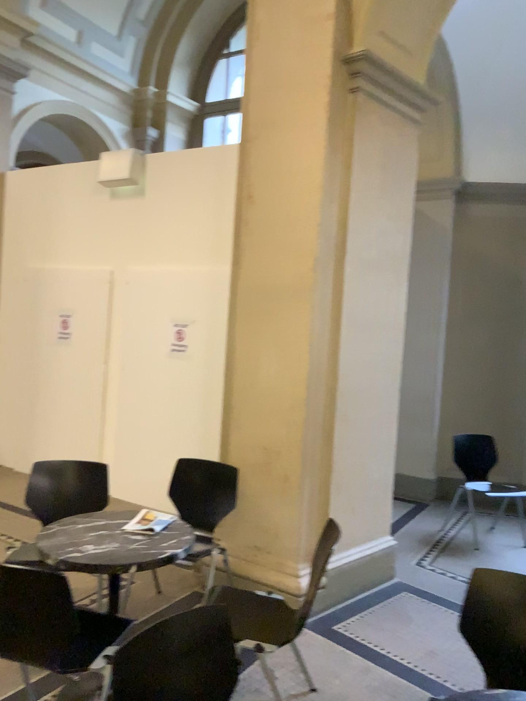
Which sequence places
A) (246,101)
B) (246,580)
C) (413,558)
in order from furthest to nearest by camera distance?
(413,558)
(246,101)
(246,580)

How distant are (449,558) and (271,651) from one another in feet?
6.20

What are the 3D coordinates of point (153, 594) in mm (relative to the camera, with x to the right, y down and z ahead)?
(-637, 1415, 3375)

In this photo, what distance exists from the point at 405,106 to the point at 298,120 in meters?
0.76

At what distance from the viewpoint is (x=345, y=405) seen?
3584 millimetres

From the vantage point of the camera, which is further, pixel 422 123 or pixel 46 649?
pixel 422 123

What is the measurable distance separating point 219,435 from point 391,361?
160 centimetres

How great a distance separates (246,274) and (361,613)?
2.08 meters

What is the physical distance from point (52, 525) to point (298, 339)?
1619mm

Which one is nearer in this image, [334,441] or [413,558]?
[334,441]

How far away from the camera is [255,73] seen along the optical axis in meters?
3.63

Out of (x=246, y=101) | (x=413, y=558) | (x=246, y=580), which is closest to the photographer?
(x=246, y=580)

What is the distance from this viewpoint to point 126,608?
324 cm

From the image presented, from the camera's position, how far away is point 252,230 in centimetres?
355

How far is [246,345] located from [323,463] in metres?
0.84

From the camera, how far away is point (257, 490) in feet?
11.5

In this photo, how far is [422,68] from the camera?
12.4 ft

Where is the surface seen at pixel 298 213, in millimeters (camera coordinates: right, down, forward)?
(199, -779, 3385)

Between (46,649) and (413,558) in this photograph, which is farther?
(413,558)

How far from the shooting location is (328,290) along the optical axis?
3377mm

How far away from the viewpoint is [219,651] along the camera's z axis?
65.2 inches

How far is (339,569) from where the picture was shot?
11.7ft

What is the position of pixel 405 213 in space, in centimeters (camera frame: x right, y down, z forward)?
(92, -88, 381)
